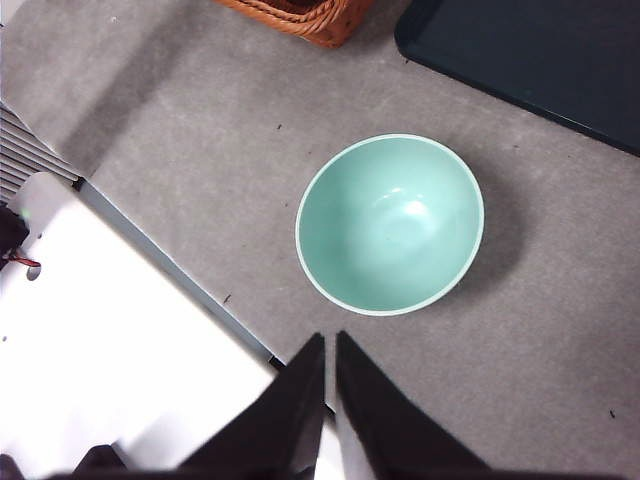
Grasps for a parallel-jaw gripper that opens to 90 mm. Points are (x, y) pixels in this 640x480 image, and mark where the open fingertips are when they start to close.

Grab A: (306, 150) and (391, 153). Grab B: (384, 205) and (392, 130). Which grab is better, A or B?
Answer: B

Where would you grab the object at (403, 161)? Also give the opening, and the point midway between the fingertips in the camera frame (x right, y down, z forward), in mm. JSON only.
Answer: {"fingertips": [[290, 226], [377, 233]], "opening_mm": 68, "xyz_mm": [3, -6, 326]}

